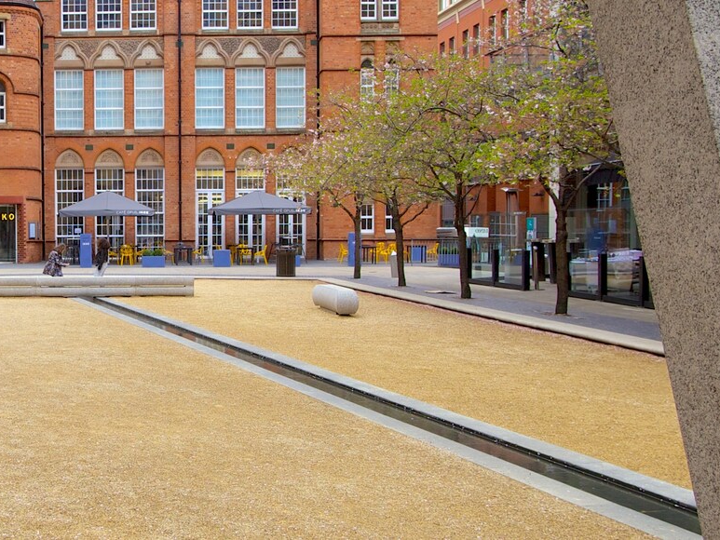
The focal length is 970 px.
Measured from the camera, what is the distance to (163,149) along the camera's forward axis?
50.9 m

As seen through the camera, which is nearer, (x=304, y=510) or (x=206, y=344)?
(x=304, y=510)

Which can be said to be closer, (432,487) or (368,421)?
(432,487)

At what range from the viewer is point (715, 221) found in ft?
7.90

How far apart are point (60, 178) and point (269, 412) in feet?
147

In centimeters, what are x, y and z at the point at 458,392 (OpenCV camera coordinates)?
(109, 135, 1069)

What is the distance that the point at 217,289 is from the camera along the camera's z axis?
2826 centimetres

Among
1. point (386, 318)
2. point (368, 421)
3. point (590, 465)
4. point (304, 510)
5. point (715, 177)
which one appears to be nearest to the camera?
point (715, 177)

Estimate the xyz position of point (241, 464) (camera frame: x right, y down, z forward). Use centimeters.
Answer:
(-87, 143, 712)

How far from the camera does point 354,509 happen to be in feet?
19.5

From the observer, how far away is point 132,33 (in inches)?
2011

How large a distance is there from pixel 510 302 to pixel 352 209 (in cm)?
2738

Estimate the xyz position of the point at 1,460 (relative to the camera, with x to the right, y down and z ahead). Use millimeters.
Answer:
(-2633, 1399, 7093)

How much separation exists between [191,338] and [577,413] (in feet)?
26.4

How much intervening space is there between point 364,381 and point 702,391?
8.94 metres

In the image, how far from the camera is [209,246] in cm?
5073

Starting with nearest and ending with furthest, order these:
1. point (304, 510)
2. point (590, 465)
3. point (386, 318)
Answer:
point (304, 510)
point (590, 465)
point (386, 318)

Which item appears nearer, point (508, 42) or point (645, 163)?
point (645, 163)

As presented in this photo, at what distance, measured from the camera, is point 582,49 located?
1878 centimetres

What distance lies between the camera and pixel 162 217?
50811 millimetres

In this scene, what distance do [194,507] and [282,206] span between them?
117ft

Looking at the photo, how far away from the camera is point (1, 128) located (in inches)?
1884

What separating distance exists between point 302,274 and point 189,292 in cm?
1160
